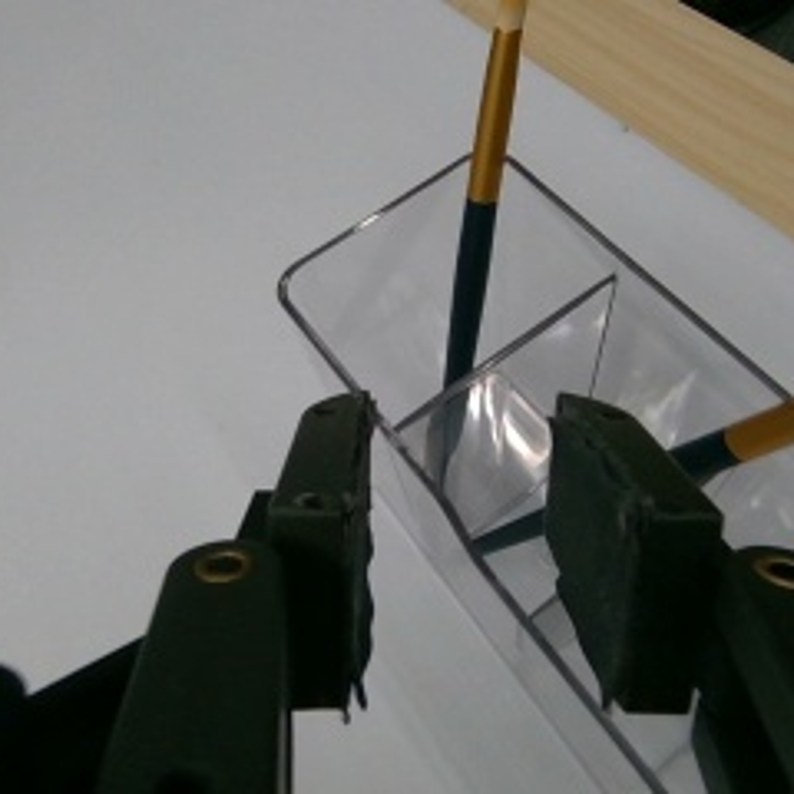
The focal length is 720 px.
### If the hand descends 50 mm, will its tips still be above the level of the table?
yes

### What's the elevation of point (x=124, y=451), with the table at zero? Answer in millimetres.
Measured up from the table, point (x=124, y=451) is at 0 mm.

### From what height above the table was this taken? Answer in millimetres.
The camera is 222 mm above the table.

